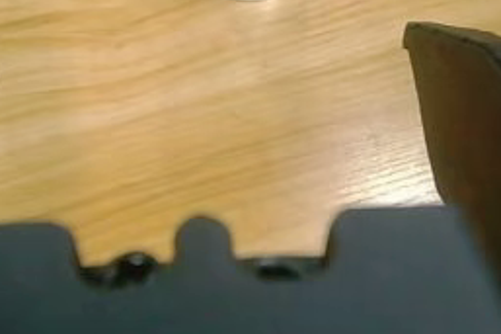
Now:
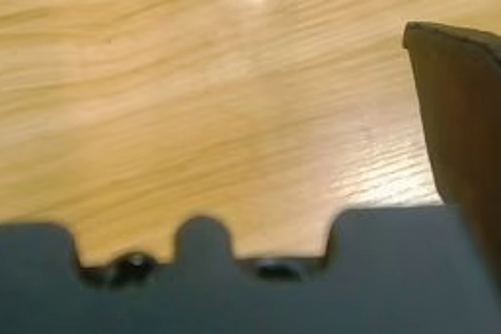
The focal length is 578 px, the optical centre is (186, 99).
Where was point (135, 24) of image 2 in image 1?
[146, 30]
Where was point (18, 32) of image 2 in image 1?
[31, 36]
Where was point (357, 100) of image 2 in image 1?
[365, 108]
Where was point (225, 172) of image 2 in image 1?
[233, 178]
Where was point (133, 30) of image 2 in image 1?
[144, 35]
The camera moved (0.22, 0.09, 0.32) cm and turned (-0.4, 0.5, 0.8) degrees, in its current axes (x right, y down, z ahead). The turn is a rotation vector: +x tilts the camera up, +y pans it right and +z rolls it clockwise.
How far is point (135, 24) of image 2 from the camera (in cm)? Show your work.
In image 1: (146, 30)
Lens distortion: small
With the camera's turn undone = (146, 30) rotated by (0.4, -0.5, -0.8) degrees = (140, 26)
Disparity in x = 140 - 135 = 5 px, too small to triangulate
Depth: about 29.0 cm
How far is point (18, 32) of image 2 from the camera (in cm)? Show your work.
In image 1: (31, 36)
Lens distortion: small
With the camera's turn undone = (31, 36) rotated by (0.4, -0.5, -0.8) degrees = (25, 34)
Disparity in x = 25 - 18 = 7 px, too small to triangulate
Depth: about 28.5 cm
